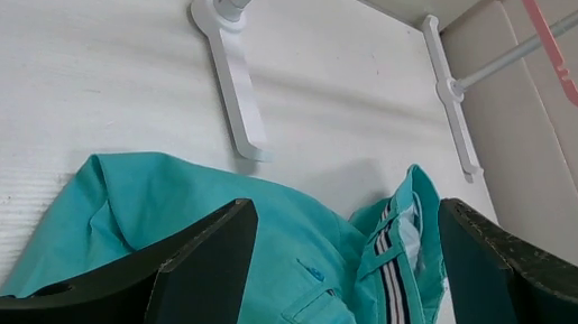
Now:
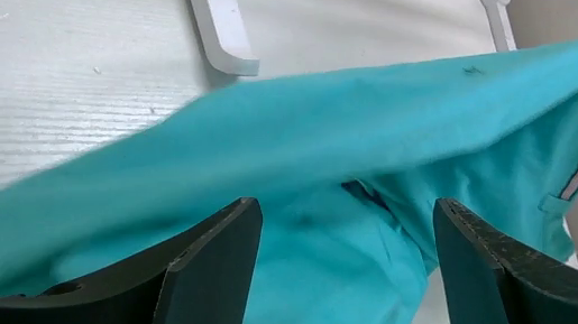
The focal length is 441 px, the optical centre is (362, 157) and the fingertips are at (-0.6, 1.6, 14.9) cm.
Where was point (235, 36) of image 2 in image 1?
[257, 134]
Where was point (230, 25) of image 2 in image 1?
[255, 126]
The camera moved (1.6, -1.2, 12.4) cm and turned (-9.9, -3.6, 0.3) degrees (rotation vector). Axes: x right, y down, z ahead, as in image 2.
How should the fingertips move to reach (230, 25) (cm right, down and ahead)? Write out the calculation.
In image 1: (255, 126)
Lens distortion: small
Without the rotation = (255, 126) rotated by (9.9, 3.6, -0.3) degrees = (281, 49)
Disparity in x = 281 - 230 = 51 px
Pixels from centre = 281 - 362 = -81 px
Depth = (focal length · move right - pixels from centre · move ahead) / disparity = (441 · 1.6 - (-81) · 12.4) / 51 = (705.6 - (-1004.4)) / 51 = 1710 / 51 = 33.5 cm
Right of the camera ≈ -10.1 cm
Down from the camera ≈ -10.2 cm
From the fingertips = (right, down, depth) - fingertips = (-10.1, -10.2, 33.5) - (-0.6, 1.6, 14.9) = (-9.5, -11.8, 18.6) cm
Would the fingertips close on that exact spot? no
